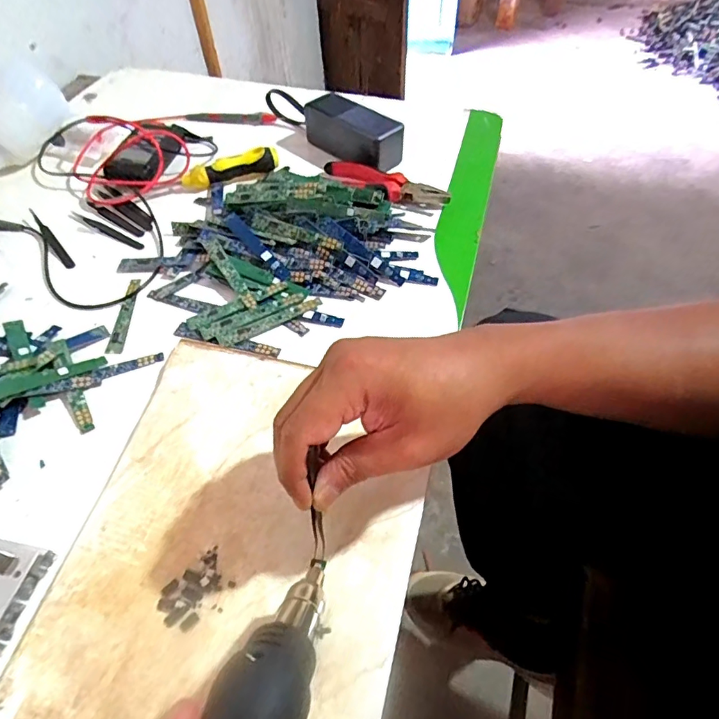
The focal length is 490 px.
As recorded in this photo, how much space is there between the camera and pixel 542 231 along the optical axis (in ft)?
5.261

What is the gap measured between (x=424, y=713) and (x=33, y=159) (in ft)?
3.353

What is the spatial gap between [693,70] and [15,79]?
2.519m

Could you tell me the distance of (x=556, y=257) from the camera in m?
1.534

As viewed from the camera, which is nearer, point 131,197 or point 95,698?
point 95,698

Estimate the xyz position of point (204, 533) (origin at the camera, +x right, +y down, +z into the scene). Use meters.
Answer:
(-0.102, 0.115, 0.324)

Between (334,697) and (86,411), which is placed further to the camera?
(86,411)

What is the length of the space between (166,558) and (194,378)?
0.143 metres

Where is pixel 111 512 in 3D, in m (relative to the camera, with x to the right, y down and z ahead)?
(-0.170, 0.105, 0.335)

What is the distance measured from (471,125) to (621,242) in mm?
1098

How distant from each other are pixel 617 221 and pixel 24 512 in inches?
68.76

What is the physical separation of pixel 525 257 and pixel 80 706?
153.8 centimetres

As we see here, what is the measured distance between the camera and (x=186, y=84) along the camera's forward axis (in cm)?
75.8

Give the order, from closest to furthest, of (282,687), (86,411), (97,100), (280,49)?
(282,687) → (86,411) → (97,100) → (280,49)

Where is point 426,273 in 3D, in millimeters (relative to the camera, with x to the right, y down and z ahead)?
(67, -86, 489)

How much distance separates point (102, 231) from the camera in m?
0.535

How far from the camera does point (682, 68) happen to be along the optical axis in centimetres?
207.0

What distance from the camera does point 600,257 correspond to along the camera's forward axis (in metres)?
1.559

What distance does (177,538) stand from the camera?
0.321 metres

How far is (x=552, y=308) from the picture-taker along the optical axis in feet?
5.050

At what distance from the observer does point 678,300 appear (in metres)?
1.526

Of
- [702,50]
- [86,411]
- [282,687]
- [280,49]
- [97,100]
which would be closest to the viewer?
[282,687]

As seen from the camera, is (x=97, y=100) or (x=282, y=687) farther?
(x=97, y=100)
